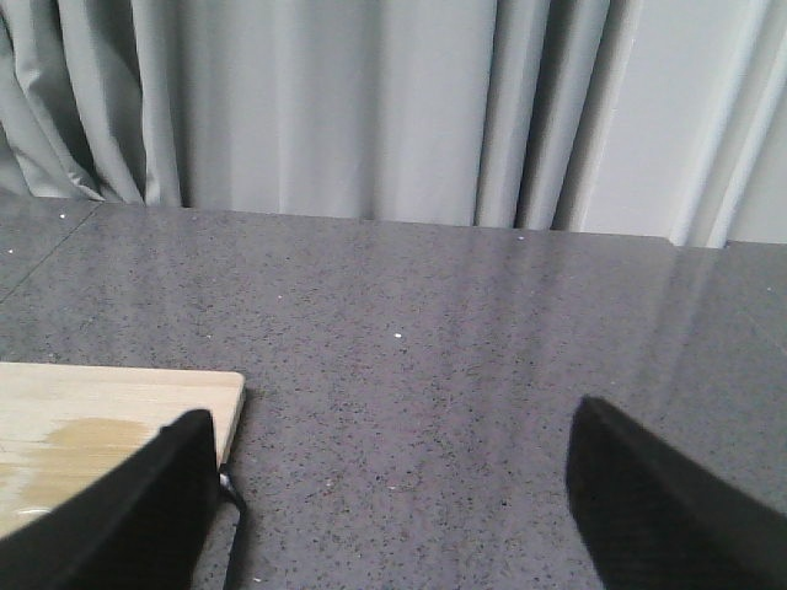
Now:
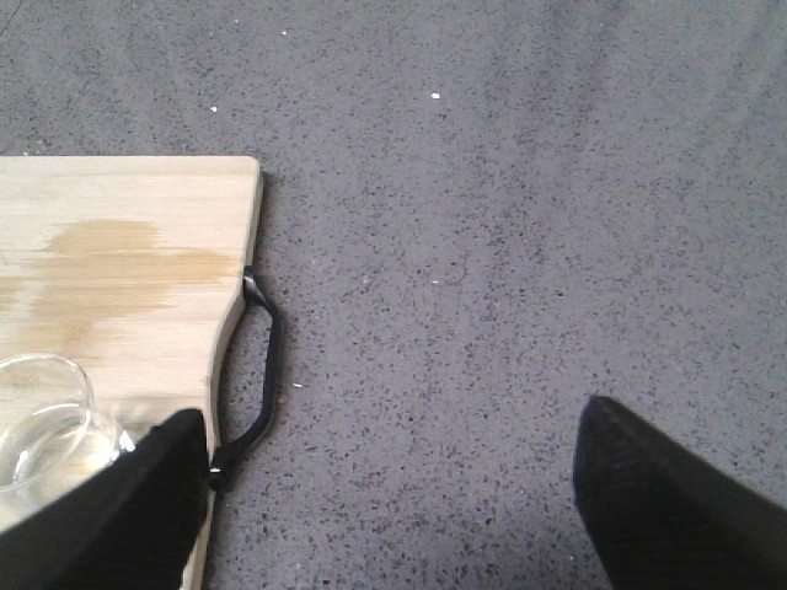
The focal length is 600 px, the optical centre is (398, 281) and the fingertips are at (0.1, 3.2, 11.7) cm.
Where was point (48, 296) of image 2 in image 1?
[38, 482]
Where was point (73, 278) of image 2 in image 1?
[64, 467]
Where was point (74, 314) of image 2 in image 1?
[58, 498]
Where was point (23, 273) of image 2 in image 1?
[19, 460]
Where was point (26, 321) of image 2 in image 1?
[13, 502]
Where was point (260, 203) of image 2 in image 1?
[240, 412]
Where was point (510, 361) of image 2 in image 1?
[459, 564]
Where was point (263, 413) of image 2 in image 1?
out of view
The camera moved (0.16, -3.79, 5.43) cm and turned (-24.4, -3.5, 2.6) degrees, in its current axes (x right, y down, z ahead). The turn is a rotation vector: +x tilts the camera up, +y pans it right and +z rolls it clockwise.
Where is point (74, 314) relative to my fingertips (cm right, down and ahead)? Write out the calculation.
Same point in image 1: (58, 498)
Lens distortion: small
Corrected for the turn = (58, 498) rotated by (24.4, 3.5, -2.6) degrees = (127, 244)
Parallax in y = 244 - 314 = -70 px
Pixels from centre = 244 - 281 = -37 px
Depth = (focal length * move down - pixels from centre * move ahead) / parallax = (600 * (-3.79) - (-37) * 5.43) / (-70) = (-2274 - (-200.91)) / (-70) = -2073.09 / (-70) = 29.6 cm
Right of the camera: about -15.8 cm
Down from the camera: about 1.6 cm
Offset = (right, down, depth) - fingertips = (-15.8, 1.6, 29.6) - (0.1, 3.2, 11.7) = (-15.9, -1.6, 17.9) cm
Would the fingertips close on that exact spot? no
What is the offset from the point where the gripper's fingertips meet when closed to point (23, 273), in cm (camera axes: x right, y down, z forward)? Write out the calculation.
Same point in image 1: (19, 460)
Lens distortion: small
Corrected for the turn = (19, 460) rotated by (24.4, 3.5, -2.6) degrees = (84, 212)
Parallax in x = 84 - 23 = 61 px
Pixels from centre = 84 - 398 = -314 px
Depth = (focal length * move right - pixels from centre * move ahead) / parallax = (600 * 0.16 - (-314) * 5.43) / 61 = (96 - (-1705.02)) / 61 = 1801.02 / 61 = 29.5 cm
Right of the camera: about -18.2 cm
Down from the camera: about -0.4 cm
Offset = (right, down, depth) - fingertips = (-18.2, -0.4, 29.5) - (0.1, 3.2, 11.7) = (-18.3, -3.6, 17.8) cm
Would the fingertips close on that exact spot? no
